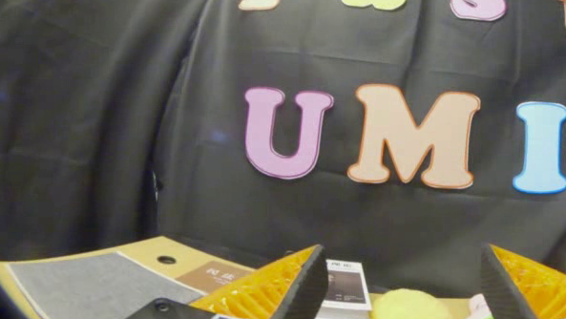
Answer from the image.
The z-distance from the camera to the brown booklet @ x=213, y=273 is 0.722 meters.
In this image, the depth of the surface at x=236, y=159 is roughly 1.088 meters.
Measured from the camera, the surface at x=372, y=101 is 0.905 meters away.
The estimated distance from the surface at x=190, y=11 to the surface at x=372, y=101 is 0.857 meters.
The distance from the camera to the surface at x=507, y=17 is 0.759 meters.
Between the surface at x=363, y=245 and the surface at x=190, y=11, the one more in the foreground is the surface at x=363, y=245.
